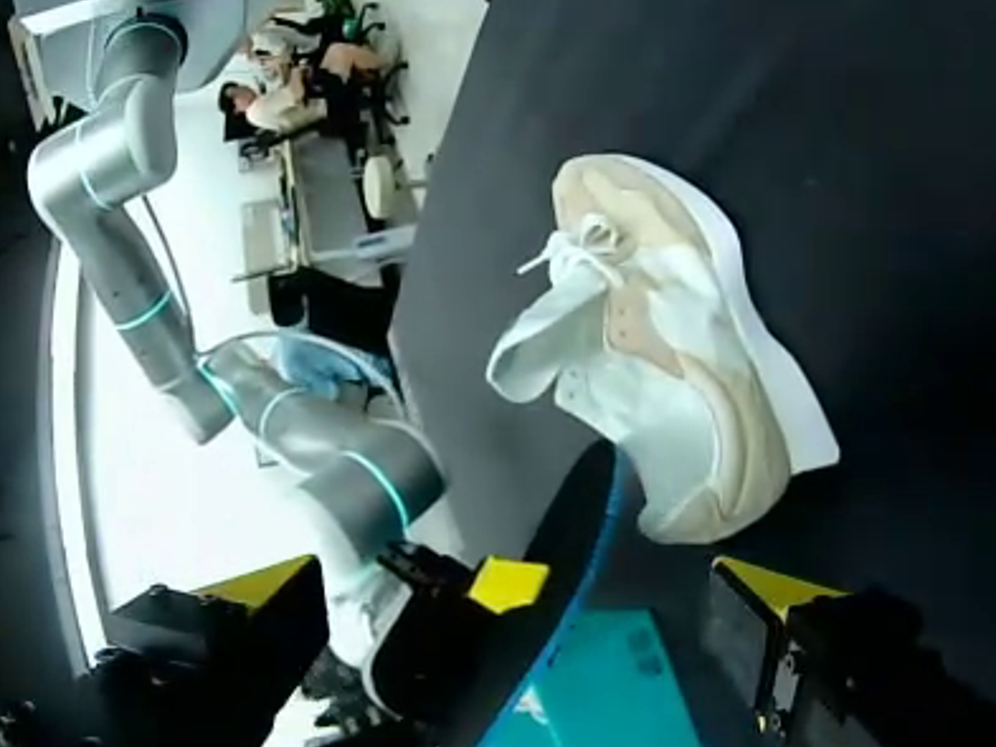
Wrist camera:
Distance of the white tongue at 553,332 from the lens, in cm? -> Maybe 28.0 centimetres.
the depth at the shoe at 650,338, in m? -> Roughly 0.275 metres.
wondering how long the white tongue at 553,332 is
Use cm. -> I make the white tongue at 553,332 about 7.9 centimetres.
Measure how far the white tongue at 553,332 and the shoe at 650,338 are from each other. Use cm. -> About 5.1 centimetres apart.
